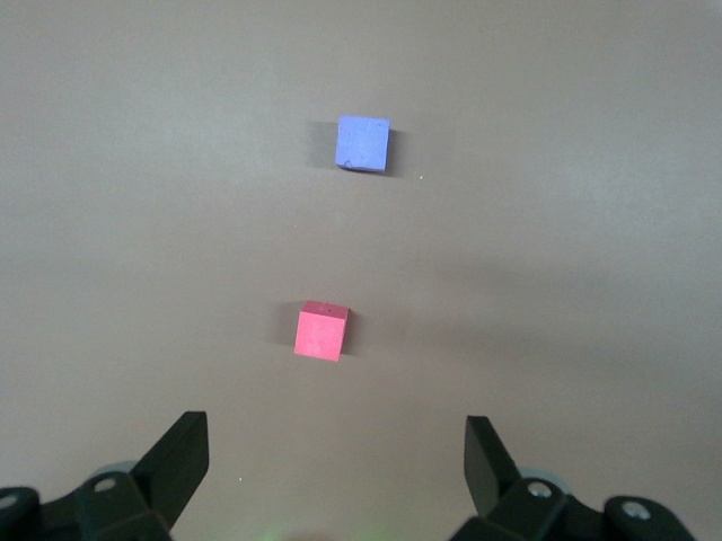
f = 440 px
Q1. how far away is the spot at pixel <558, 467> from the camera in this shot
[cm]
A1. 65 cm.

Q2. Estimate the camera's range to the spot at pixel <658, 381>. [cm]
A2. 63 cm.

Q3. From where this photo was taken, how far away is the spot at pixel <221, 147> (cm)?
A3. 59 cm.

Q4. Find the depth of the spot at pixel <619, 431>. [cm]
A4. 64 cm.

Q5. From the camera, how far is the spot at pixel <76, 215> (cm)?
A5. 61 cm.

